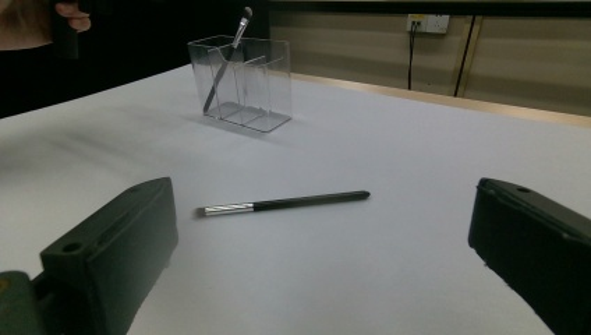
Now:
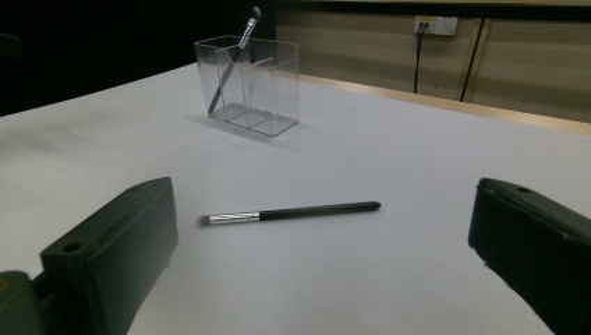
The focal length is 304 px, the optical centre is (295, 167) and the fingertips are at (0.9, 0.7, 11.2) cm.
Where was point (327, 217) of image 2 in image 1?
[319, 207]
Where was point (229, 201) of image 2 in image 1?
[224, 193]
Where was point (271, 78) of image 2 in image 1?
[263, 77]
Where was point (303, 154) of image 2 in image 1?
[296, 148]
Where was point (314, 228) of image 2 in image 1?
[306, 217]
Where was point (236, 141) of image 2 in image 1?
[230, 138]
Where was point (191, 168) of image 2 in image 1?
[187, 164]
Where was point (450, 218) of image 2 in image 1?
[440, 206]
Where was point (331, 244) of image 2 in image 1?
[322, 232]
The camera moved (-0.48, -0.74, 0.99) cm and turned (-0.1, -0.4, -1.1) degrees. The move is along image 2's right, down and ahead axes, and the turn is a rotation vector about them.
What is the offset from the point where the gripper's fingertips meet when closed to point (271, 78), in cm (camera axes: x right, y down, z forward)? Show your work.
Match in image 1: (263, 77)
Lens distortion: small
Without the rotation = (263, 77) rotated by (0.1, 0.4, 1.1) degrees = (267, 76)
Parallax in x = 267 - 271 = -4 px, too small to triangulate
Depth by eye ≈ 33.7 cm
Right of the camera = (x - centre x) · depth / focal length = (271 - 295) · 33.7 / 304 = -2.7 cm
Down from the camera = (y - centre y) · depth / focal length = (78 - 167) · 33.7 / 304 = -9.9 cm
Offset = (right, down, depth) - fingertips = (-2.7, -9.9, 33.7) - (0.9, 0.7, 11.2) = (-3.6, -10.6, 22.5) cm
Would the fingertips close on that exact spot? no
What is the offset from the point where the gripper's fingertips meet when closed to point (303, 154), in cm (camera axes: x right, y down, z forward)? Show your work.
Match in image 1: (296, 148)
Lens distortion: small
Without the rotation = (296, 148) rotated by (0.1, 0.4, 1.1) degrees = (298, 148)
Parallax in y = 148 - 154 = -6 px, too small to triangulate
Depth by eye ≈ 33.8 cm
Right of the camera = (x - centre x) · depth / focal length = (303 - 295) · 33.8 / 304 = 0.9 cm
Down from the camera = (y - centre y) · depth / focal length = (154 - 167) · 33.8 / 304 = -1.4 cm
Offset = (right, down, depth) - fingertips = (0.9, -1.4, 33.8) - (0.9, 0.7, 11.2) = (0.0, -2.1, 22.6) cm
Would the fingertips close on that exact spot? no
